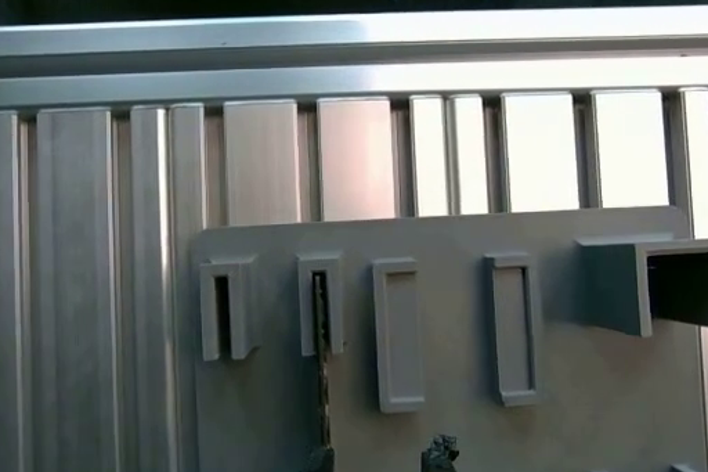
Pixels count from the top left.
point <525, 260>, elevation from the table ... 0.7 in
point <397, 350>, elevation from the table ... 0.6 in
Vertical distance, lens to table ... 9.0 in
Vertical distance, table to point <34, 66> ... 0.0 in
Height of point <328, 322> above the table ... 1.0 in
